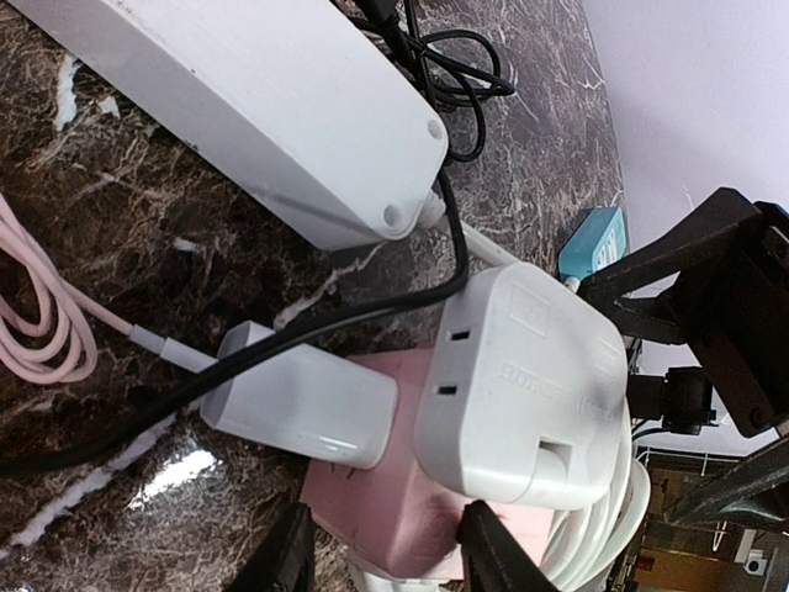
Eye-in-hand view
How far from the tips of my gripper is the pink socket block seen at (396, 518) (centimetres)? roughly 0.5 cm
